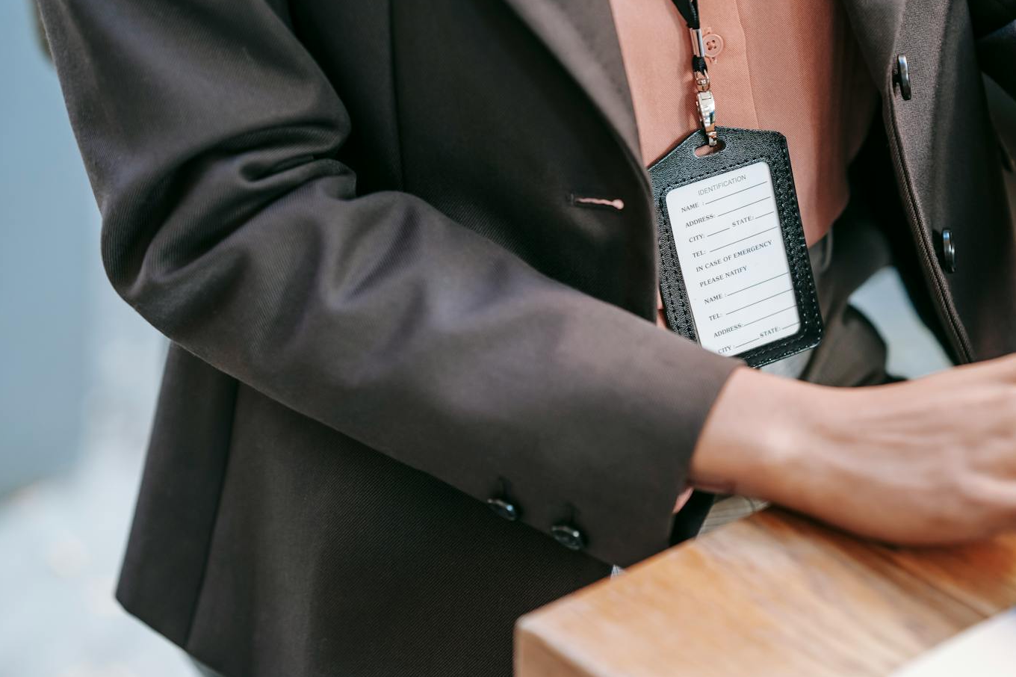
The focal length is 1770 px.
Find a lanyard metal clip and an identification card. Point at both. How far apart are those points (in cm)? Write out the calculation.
Lanyard metal clip: pixel (702, 88), depth ~ 79.4 cm
Identification card: pixel (736, 249), depth ~ 81.5 cm
Gap across the image ~ 7.3 cm
Depth gap = 81.5 - 79.4 = 2.1 cm
Total distance = sqrt(gap across the image**2 + depth gap**2) = sqrt(7.3**2 + 2.1**2) = 7.6 cm
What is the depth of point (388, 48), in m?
0.733
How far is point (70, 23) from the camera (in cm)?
70.4
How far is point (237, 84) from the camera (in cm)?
70.0
